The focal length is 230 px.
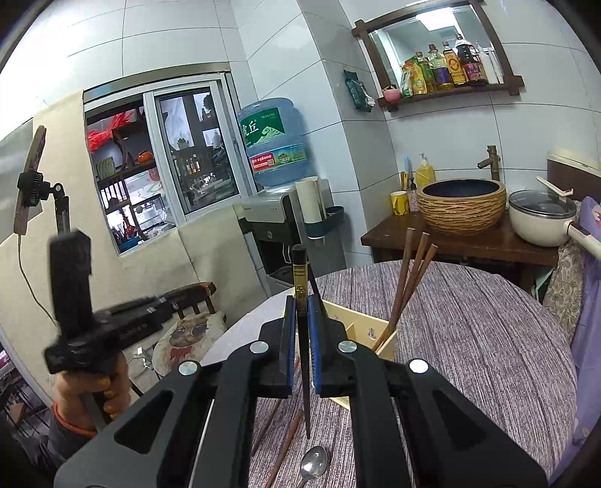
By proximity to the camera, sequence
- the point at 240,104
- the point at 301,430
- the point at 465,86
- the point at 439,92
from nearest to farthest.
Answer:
1. the point at 301,430
2. the point at 465,86
3. the point at 439,92
4. the point at 240,104

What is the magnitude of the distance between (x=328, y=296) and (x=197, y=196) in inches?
32.06

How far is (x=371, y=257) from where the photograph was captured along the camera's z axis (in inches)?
40.48

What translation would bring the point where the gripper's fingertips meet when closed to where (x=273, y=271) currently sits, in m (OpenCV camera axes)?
(-0.142, 0.115, 1.067)

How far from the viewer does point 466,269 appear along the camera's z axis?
49.8 cm

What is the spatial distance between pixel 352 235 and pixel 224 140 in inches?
31.46

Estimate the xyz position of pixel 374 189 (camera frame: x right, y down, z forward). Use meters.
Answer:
(0.337, -0.242, 0.997)

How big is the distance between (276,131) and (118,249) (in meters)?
0.85

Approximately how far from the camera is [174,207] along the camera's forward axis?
0.93m

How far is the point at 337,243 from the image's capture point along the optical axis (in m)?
1.10

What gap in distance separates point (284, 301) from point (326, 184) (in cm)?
61.5

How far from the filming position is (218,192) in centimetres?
110.9

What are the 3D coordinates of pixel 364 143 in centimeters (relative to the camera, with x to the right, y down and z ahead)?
(28.5, -44.3, 93.3)

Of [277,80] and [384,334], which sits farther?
[277,80]

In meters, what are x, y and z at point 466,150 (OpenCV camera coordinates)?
(0.777, -0.431, 0.808)

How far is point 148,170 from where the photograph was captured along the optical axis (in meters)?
0.94

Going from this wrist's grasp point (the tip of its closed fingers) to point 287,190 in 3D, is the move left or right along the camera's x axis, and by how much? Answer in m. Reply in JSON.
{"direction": "left", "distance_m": 0.051}

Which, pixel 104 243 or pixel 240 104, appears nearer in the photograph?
pixel 104 243

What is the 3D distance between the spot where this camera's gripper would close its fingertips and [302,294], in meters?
0.02

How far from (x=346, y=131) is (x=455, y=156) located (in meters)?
0.55

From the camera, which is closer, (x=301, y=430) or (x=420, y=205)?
(x=301, y=430)

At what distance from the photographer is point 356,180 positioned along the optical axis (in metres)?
0.91

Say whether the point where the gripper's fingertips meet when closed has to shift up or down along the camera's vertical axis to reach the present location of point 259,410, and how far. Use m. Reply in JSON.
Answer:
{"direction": "down", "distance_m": 0.250}

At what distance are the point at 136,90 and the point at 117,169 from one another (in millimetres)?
401

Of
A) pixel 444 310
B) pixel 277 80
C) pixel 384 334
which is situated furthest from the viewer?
pixel 277 80

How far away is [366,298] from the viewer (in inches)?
21.31

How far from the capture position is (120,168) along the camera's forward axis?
847 millimetres
